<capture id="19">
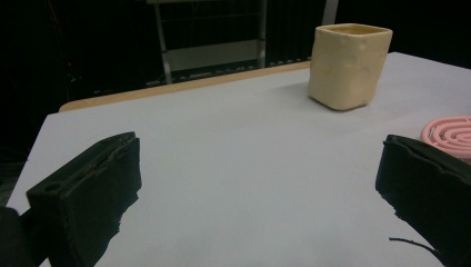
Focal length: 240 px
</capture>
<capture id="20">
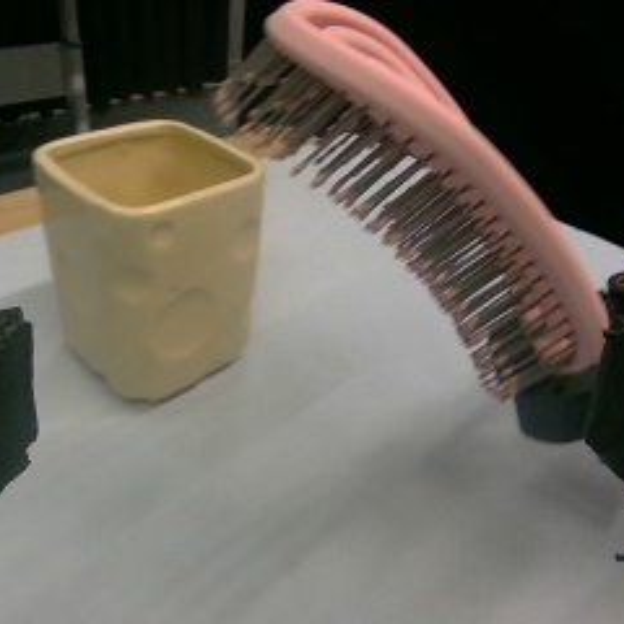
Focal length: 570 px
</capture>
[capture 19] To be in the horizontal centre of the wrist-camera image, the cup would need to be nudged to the left.
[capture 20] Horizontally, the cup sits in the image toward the left.
